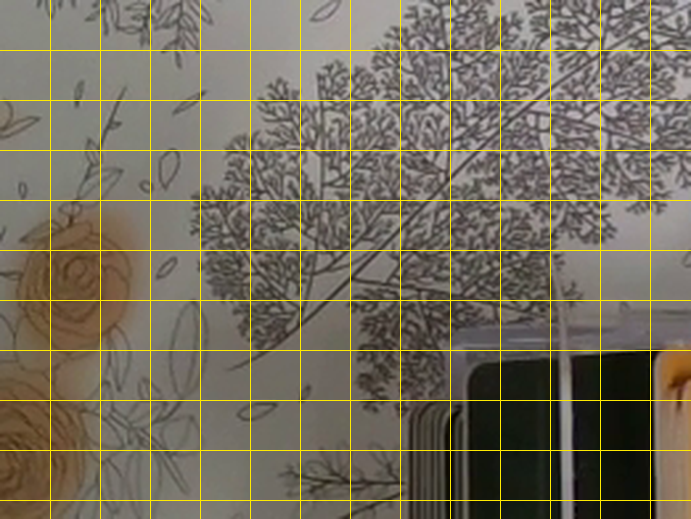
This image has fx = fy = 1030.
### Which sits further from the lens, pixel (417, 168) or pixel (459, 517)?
pixel (417, 168)

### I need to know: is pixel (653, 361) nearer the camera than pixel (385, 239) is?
yes

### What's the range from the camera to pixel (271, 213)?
23.4 centimeters

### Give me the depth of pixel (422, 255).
22.3 centimeters

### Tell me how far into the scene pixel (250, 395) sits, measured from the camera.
23.3 centimeters

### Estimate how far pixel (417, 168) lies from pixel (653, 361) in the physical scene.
8.9 centimeters

